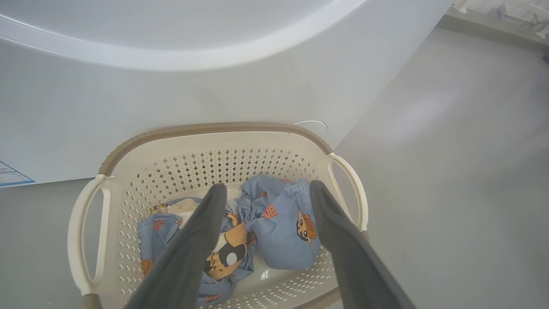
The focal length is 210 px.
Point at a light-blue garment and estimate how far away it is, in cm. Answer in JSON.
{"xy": [288, 252], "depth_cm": 29.2}
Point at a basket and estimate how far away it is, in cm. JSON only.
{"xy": [164, 166], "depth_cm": 30.0}
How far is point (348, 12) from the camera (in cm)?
19.8
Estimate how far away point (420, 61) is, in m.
0.861
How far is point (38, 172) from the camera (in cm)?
27.5
